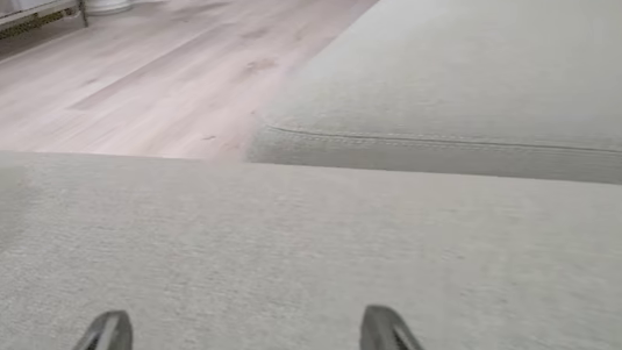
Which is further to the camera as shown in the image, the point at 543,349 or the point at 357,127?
the point at 357,127

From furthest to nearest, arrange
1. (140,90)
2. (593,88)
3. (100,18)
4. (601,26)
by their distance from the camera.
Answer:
(100,18) → (140,90) → (601,26) → (593,88)

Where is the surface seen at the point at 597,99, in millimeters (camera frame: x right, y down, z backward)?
(230, -58, -512)

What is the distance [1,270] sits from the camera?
251 mm

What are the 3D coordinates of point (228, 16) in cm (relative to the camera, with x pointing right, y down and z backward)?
(-41.0, -76.0, -294.2)

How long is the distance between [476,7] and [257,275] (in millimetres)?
654

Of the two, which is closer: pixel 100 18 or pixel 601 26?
pixel 601 26

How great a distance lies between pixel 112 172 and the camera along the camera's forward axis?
0.375 metres

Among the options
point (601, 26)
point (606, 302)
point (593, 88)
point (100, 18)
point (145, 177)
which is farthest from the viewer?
point (100, 18)

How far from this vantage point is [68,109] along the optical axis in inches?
69.23

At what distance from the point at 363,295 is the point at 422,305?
0.022 m

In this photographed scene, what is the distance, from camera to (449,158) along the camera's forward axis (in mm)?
508

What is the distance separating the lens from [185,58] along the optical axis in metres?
2.226

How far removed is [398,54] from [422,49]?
0.99 inches

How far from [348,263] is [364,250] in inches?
0.52

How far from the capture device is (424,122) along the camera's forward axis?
20.66 inches

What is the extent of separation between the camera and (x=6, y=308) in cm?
22.2

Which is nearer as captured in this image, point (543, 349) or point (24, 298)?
point (543, 349)

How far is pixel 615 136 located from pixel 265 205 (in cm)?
31.1

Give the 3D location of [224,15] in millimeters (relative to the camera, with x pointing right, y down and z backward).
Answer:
(-429, -769, -2955)

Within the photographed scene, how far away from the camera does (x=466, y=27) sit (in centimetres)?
70.9

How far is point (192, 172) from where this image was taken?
36.8cm

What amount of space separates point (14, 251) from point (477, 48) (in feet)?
1.648
